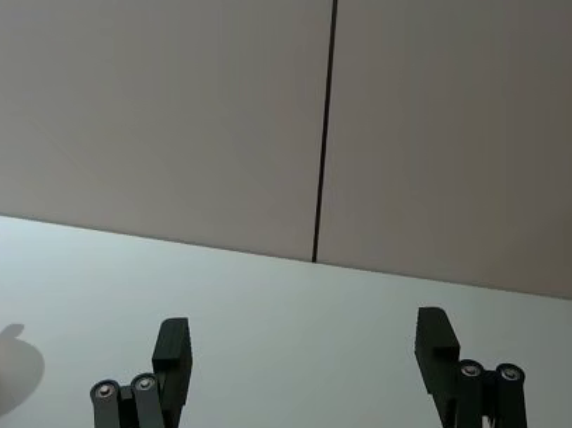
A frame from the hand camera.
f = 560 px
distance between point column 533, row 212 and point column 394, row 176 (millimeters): 126
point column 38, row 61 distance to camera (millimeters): 541
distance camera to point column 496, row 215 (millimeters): 500
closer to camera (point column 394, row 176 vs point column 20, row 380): point column 20, row 380
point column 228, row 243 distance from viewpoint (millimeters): 581
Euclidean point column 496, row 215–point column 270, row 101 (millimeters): 230
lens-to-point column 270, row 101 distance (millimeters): 506
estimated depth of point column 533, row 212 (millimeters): 491
